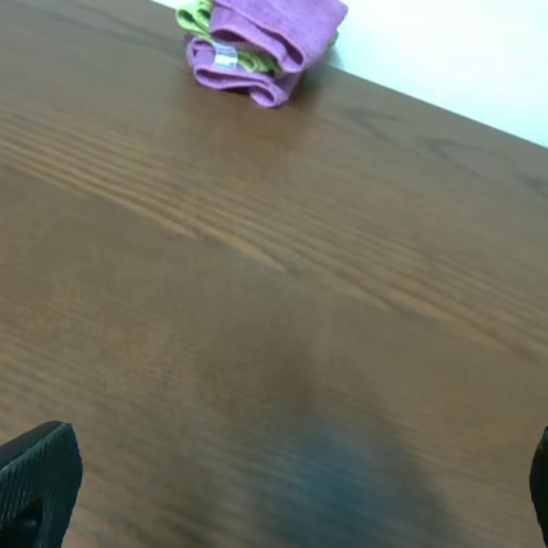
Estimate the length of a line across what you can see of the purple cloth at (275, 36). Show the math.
Real span ~ 10.8 cm
Edges: (213, 36), (332, 36)
Span in the image = 332 - 213 = 119 px
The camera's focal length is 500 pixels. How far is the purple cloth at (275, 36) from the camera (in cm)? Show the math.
Depth = focal length * real span / span in the image = 500 * 10.8 / 119 = 45.4 cm
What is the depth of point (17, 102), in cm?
37.4
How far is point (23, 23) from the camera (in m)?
0.459
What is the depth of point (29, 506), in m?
0.080
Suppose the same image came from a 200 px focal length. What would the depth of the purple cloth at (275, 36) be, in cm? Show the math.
Depth = focal length * real span / span in the image = 200 * 10.8 / 119 = 18.2 cm
